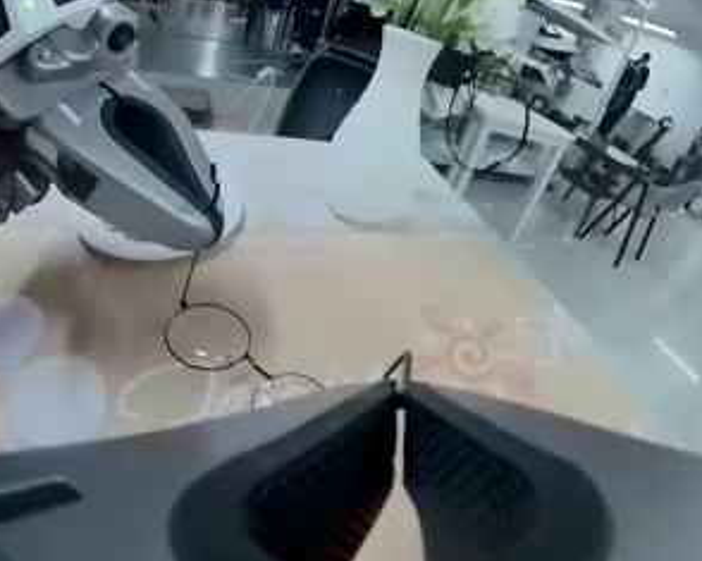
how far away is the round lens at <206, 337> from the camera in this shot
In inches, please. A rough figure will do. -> That's 10 inches.
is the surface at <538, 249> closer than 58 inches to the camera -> no
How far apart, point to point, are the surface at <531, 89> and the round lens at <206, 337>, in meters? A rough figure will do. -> Roughly 2.96 meters in a straight line.
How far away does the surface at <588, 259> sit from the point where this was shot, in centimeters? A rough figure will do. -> Roughly 217 centimeters.
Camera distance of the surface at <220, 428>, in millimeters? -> I'd say 84 millimeters.
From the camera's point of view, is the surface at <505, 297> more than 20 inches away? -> no
